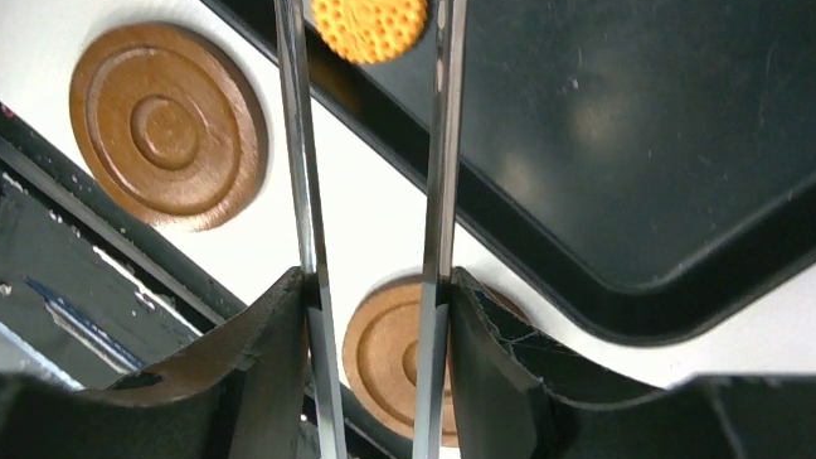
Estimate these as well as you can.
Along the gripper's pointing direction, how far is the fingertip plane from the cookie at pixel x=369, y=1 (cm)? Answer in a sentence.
The fingertips would draw even with the cookie at pixel x=369, y=1 after a forward move of 12.6 cm.
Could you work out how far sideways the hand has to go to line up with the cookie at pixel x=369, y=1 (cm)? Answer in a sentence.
The lateral move that lines the hand up with the cookie at pixel x=369, y=1 is 0.4 cm to the left.
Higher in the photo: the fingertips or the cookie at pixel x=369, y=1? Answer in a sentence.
The cookie at pixel x=369, y=1 is higher in the photo.
